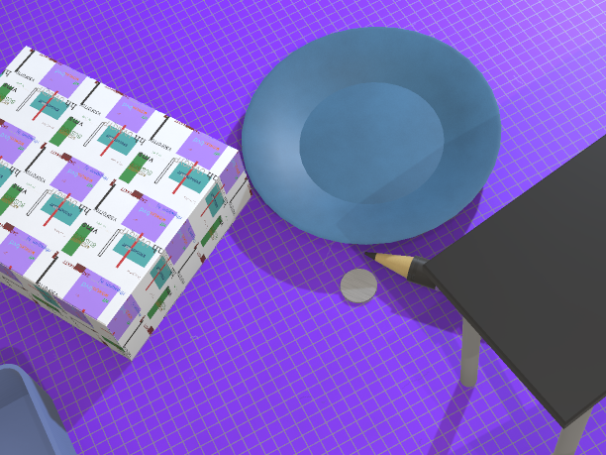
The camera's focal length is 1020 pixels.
[request] Depth estimate for the plate near 371,135, please. Report lengths in mm.
[reply] 750
[request] Can you tell how far the box near 78,198 is from the camera? Report lengths in mm.
[reply] 685
[request] Depth estimate for the coin near 358,285, please. Report lengths in mm.
[reply] 695
[request] How far is the plate near 371,135 to point 379,171? Report lengths in mm.
[reply] 32
[request] what depth is point 379,171 at
Report lengths in mm.
[reply] 734
[request] depth from camera for point 356,154
Report lengths in mm.
[reply] 744
